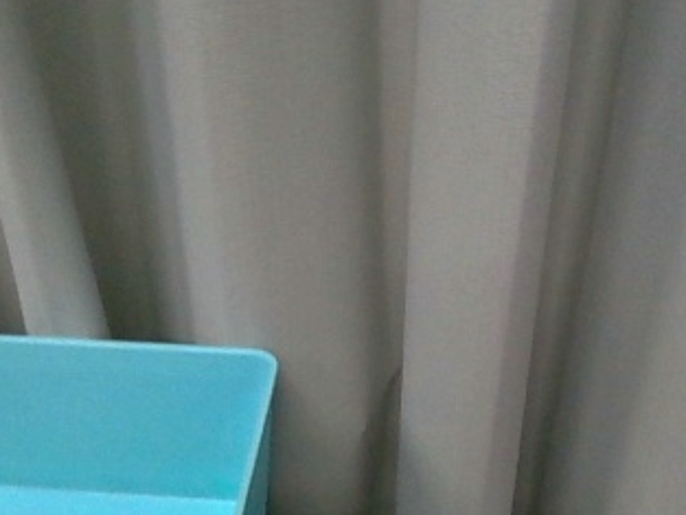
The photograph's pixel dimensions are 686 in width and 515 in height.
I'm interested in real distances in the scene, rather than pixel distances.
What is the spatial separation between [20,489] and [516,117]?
0.35 meters

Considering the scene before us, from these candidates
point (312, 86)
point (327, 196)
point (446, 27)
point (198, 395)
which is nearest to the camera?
point (446, 27)

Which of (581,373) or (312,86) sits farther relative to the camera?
(581,373)

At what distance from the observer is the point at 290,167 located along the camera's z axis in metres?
0.40

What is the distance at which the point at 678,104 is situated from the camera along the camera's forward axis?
0.39 metres

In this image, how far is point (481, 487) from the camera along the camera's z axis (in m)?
0.46

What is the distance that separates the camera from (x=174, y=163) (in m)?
0.41

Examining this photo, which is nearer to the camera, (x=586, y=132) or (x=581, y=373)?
(x=586, y=132)

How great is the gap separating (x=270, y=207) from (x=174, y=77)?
0.07 m

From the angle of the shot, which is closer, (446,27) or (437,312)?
(446,27)

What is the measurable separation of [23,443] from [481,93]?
31.4 centimetres

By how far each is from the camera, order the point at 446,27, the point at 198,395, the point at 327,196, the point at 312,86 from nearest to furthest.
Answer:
1. the point at 446,27
2. the point at 312,86
3. the point at 327,196
4. the point at 198,395

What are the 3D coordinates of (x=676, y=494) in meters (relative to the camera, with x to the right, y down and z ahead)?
(0.182, 0.129, 0.460)

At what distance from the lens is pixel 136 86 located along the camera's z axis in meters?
0.41

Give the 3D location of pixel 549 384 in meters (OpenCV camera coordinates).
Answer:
(0.115, 0.071, 0.478)

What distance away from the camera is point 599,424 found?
475mm

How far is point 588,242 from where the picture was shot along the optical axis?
1.465ft

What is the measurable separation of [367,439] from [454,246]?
0.490ft

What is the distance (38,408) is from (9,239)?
10.0 cm

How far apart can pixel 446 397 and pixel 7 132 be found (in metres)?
0.24

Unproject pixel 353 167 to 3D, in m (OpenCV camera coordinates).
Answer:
(0.005, -0.041, 0.416)

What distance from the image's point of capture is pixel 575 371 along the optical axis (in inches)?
18.85

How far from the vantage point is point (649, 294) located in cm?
42.7
